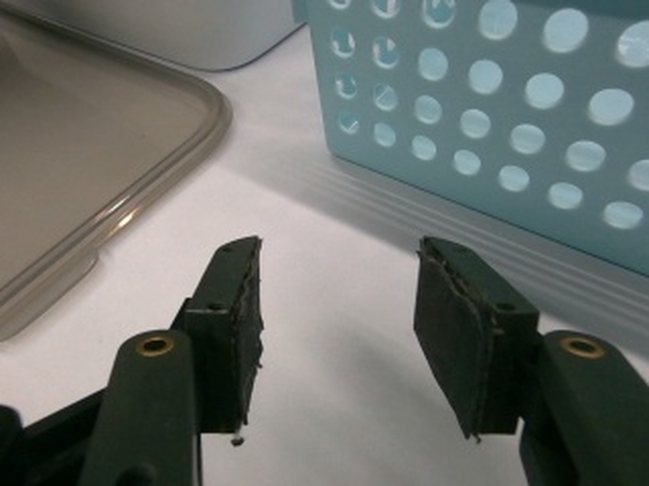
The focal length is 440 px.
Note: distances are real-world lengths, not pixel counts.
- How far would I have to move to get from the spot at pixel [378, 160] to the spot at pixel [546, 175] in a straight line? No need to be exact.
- 6 centimeters
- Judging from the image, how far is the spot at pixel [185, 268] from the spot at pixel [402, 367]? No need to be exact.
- 8 centimeters
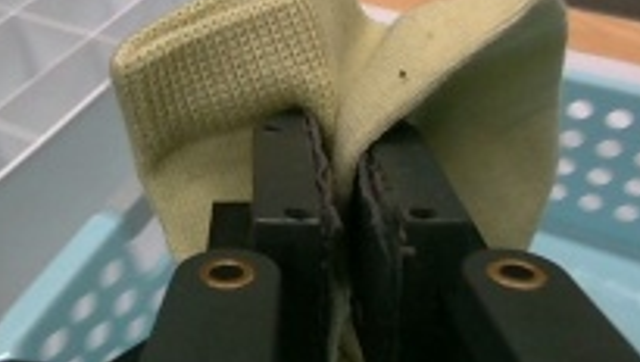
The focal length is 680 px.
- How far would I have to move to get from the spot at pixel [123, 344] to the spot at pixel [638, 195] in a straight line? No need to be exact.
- 22 centimeters
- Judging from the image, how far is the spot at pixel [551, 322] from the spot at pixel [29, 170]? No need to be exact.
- 24 centimeters
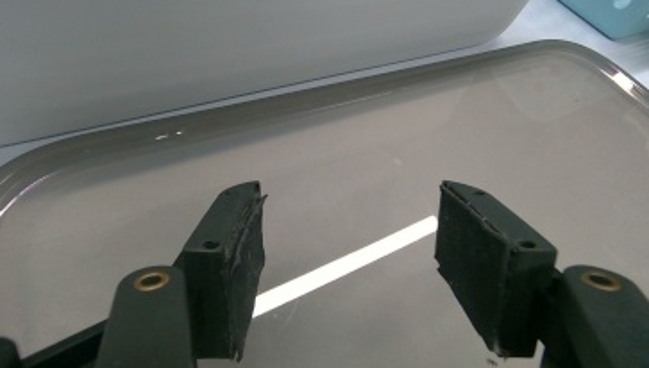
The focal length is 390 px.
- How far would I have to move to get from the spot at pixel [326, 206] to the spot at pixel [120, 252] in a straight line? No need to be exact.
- 7 centimeters
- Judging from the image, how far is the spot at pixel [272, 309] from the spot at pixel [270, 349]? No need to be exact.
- 1 centimeter
